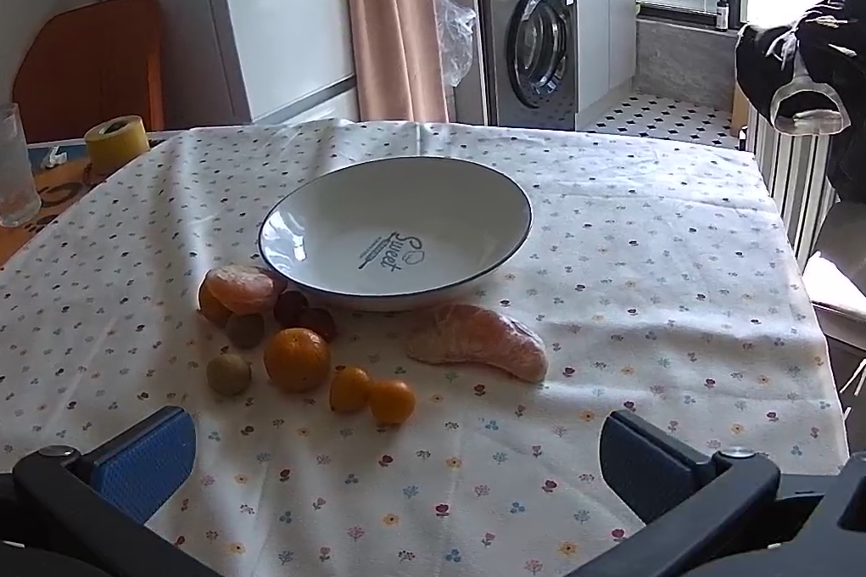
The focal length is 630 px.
Can you tell me if the small orange @ x=298, y=353 is right or left of the yellow tape roll @ x=114, y=142 in this shot?
A. left
B. right
B
In this wrist-camera shot, is the white bowl @ x=401, y=231 to the right or the left of the yellow tape roll @ x=114, y=142?
A. right
B. left
A
Is the small orange @ x=298, y=353 narrow enough to go between the gripper's fingers at their full opening of 1.8 cm?
A. Yes
B. No
B
If the robot picked up the small orange @ x=298, y=353 and set it down at the yellow tape roll @ x=114, y=142, would the object move farther from the camera or closer to the camera?
A. farther
B. closer
A
